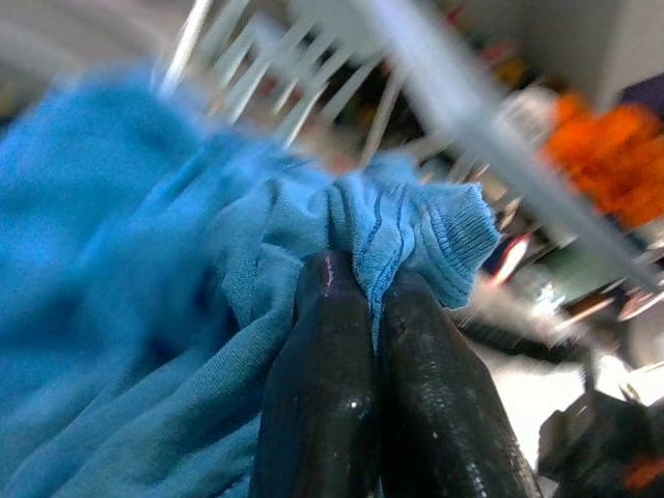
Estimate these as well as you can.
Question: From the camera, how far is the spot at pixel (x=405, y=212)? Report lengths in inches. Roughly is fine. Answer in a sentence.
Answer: The distance between the lens and the spot at pixel (x=405, y=212) is 4 in.

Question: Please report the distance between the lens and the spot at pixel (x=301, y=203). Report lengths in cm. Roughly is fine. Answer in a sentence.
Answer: From where the picture was taken, the spot at pixel (x=301, y=203) is about 11 cm away.

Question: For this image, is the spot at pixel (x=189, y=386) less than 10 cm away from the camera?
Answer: yes

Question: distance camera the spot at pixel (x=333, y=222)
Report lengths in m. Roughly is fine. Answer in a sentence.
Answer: Relative to the camera, the spot at pixel (x=333, y=222) sits at a depth of 0.10 m.

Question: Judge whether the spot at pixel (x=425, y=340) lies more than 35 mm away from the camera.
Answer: yes

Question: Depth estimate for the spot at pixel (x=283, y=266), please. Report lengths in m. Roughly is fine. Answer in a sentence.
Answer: The range from the camera to the spot at pixel (x=283, y=266) is 0.10 m.

